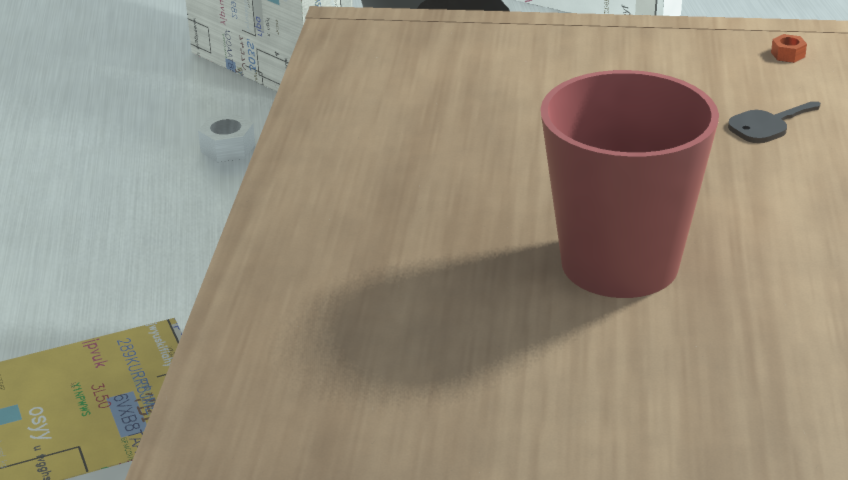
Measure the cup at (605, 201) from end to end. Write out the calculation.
Real span ≈ 9.6 cm
Edge pixels: (582, 288), (641, 71)
Span in the image = sqrt((641 - 582)^2 + (288 - 71)^2) = 225 px
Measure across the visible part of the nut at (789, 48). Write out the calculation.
Real span ≈ 1.7 cm
Edge pixels: (772, 46), (805, 50)
Span in the image = sqrt((805 - 772)^2 + (50 - 46)^2) = 33 px
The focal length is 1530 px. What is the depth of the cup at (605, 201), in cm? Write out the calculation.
Distance from the camera = focal length * real span / span in the image = 1530 * 9.6 / 225 = 65.3 cm
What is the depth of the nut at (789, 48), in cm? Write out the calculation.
Distance from the camera = focal length * real span / span in the image = 1530 * 1.7 / 33 = 78.8 cm
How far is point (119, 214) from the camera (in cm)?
115.4
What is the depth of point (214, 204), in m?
1.163
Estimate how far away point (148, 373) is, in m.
0.958
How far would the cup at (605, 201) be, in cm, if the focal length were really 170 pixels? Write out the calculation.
Distance from the camera = focal length * real span / span in the image = 170 * 9.6 / 225 = 7.3 cm
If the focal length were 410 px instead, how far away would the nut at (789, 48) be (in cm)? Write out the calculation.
Distance from the camera = focal length * real span / span in the image = 410 * 1.7 / 33 = 21.1 cm
